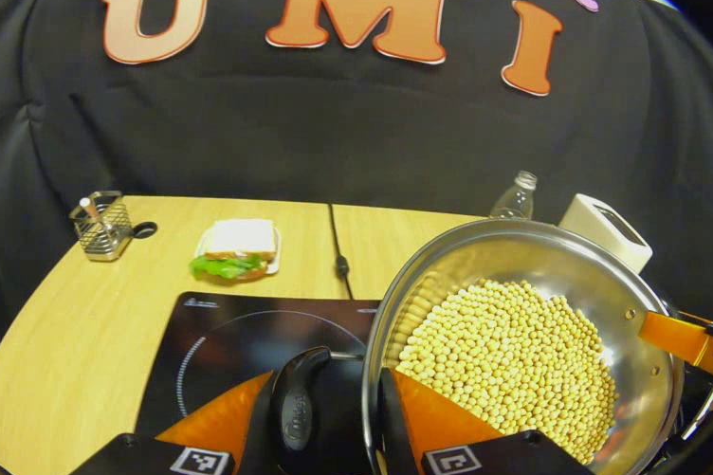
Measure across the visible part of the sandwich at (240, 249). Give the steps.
True size: about 11.4 cm
Opposite edges: (203, 249), (276, 249)
Size in pixels = 276 - 203 = 73 px
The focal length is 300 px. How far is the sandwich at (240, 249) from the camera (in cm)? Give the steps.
Depth = focal length * true size / size in pixels = 300 * 11.4 / 73 = 46.8 cm
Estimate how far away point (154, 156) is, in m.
0.631
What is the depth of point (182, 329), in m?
0.313
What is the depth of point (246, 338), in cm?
31.0
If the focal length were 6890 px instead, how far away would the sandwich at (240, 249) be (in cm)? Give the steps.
Depth = focal length * true size / size in pixels = 6890 * 11.4 / 73 = 1076.0 cm
